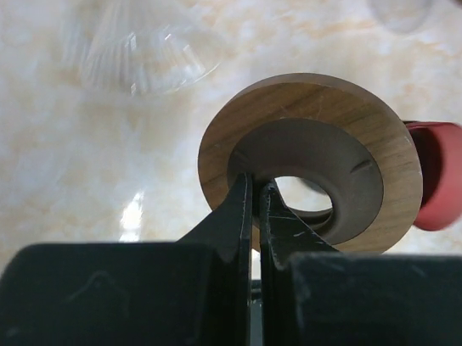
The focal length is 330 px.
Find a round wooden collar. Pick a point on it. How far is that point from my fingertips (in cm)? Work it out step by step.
Where the fingertips would meet: pixel (256, 185), depth ≈ 14.9 cm
Round wooden collar: pixel (326, 131), depth ≈ 12.5 cm
Ahead = object depth - fingertip depth = 12.5 - 14.9 = -2.4 cm
Right of the fingertips ≈ 2.6 cm
Down from the fingertips ≈ -2.3 cm
Total distance = √(ahead² + right² + down²) = √((-2.4)² + 2.6² + (-2.3)²) = 4.2 cm
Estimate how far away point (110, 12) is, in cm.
25.0
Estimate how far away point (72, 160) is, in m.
0.255
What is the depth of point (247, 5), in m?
0.286
